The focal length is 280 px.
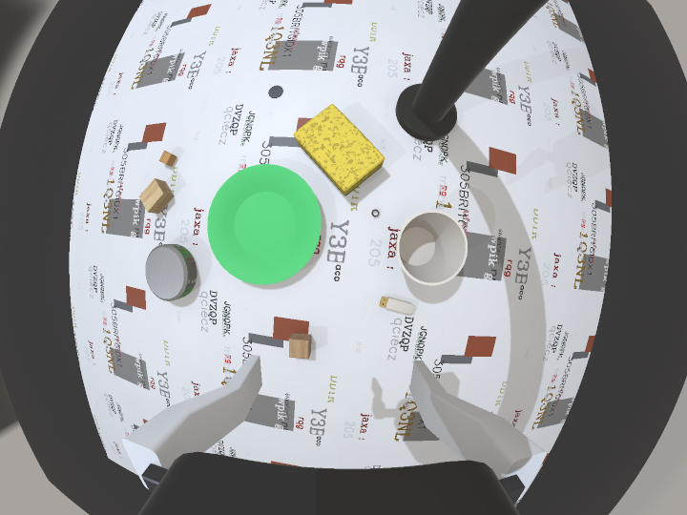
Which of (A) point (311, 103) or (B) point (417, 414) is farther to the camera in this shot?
(B) point (417, 414)

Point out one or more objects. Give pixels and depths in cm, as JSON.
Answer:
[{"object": "cube", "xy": [300, 345], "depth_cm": 35.7}, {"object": "coin", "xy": [276, 92], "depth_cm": 36.1}, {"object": "plate", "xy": [264, 224], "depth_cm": 37.2}, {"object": "block", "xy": [156, 195], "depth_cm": 34.7}, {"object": "can", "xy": [171, 272], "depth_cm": 34.8}, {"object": "cup", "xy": [431, 247], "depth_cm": 36.9}]

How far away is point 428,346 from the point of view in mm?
381

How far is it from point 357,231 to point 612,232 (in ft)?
6.123

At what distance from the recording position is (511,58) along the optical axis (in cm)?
34.8

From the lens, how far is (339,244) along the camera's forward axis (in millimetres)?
375

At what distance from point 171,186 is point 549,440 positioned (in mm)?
882

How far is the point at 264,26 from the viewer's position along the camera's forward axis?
355mm

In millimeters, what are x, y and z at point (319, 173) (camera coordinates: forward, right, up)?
(370, -34, 116)

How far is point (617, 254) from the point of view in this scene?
1.174m

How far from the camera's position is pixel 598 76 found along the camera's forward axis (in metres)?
1.095

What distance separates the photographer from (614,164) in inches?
44.81

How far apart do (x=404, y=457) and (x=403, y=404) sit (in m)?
0.123

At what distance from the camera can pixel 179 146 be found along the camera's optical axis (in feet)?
1.218

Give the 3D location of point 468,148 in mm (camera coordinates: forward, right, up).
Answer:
(362, 187, 163)

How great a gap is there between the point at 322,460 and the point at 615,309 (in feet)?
6.641
